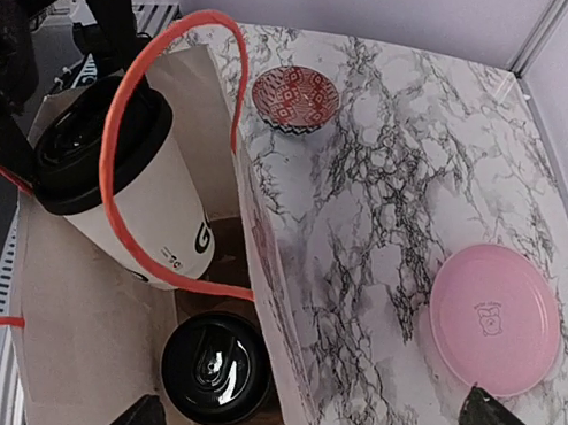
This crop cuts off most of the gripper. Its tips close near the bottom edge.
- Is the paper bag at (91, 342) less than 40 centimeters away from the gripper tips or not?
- yes
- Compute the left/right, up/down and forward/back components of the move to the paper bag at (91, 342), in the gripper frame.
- 13.9 centimeters left, 7.7 centimeters down and 9.9 centimeters forward
